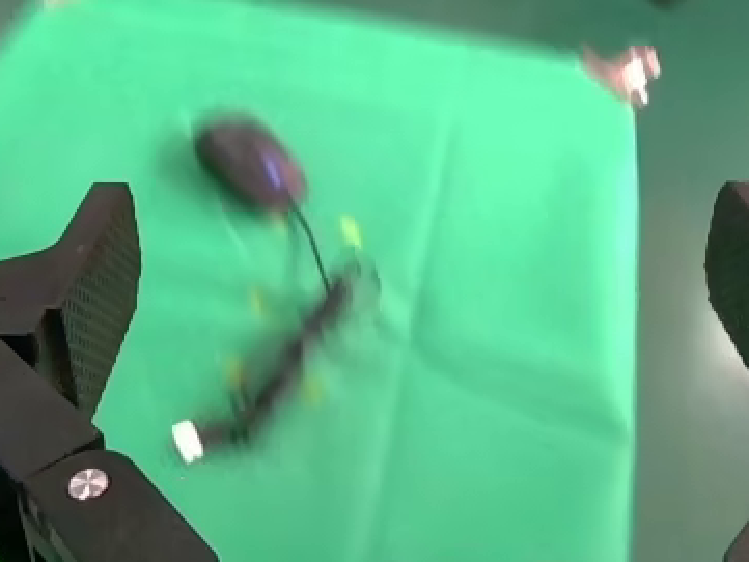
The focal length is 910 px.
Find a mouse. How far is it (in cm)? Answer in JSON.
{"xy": [239, 150], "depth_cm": 66.1}
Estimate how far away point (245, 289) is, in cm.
60.8
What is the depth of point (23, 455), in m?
0.091
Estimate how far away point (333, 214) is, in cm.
65.6
